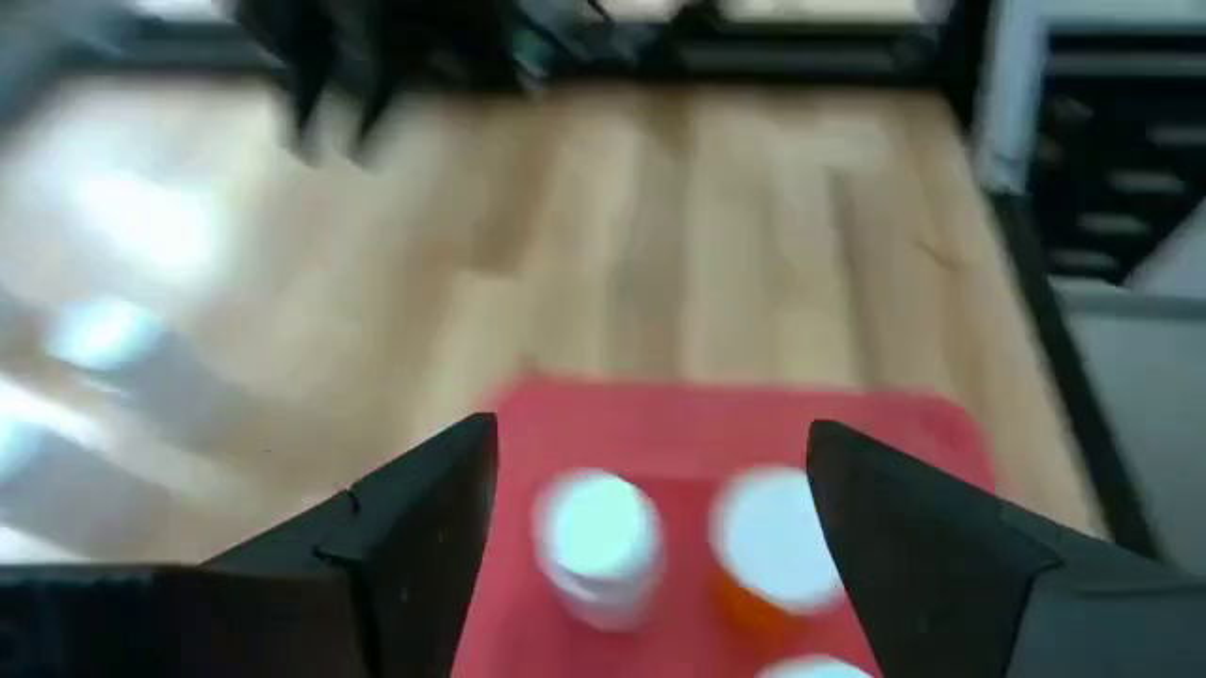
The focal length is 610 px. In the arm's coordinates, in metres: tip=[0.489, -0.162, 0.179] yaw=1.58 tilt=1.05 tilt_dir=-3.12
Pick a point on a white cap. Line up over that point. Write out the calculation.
White cap: pixel (767, 537)
Going straight down, the gripper lands at: (648, 673)
Offset right in the image ≈ 0.038 m
Offset up in the image ≈ 0.025 m
Image right, in the arm's axes = (cos(yaw), sin(yaw)) = (cos(1.58), sin(1.58)) = (-0.009, 1.000)
Image up, in the arm's axes = (-sin(yaw), cos(yaw)) = (-1.000, -0.009)
Move = offset right × image right + offset up × image up = 0.038 × (-0.009, 1.000) + 0.025 × (-1.000, -0.009) = (-0.025, 0.038) m
Goal = tip + move = (0.489, -0.162) + (-0.025, 0.038) = (0.464, -0.124) m
Distance to move = √((-0.025)² + 0.038²) = 0.045 m
Lined up already (within 0.02 m)? 0.045 ≥ 0.02, so no
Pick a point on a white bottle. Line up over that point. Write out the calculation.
White bottle: pixel (596, 526)
Going straight down, the gripper lands at: (648, 673)
Offset right in the image ≈ -0.018 m
Offset up in the image ≈ 0.029 m
Image right, in the arm's axes = (cos(yaw), sin(yaw)) = (cos(1.58), sin(1.58)) = (-0.009, 1.000)
Image up, in the arm's axes = (-sin(yaw), cos(yaw)) = (-1.000, -0.009)
Move = offset right × image right + offset up × image up = -0.018 × (-0.009, 1.000) + 0.029 × (-1.000, -0.009) = (-0.029, -0.018) m
Goal = tip + move = (0.489, -0.162) + (-0.029, -0.018) = (0.460, -0.180) m
Distance to move = √((-0.029)² + (-0.018)²) = 0.034 m
Lined up already (within 0.02 m)? 0.034 ≥ 0.02, so no
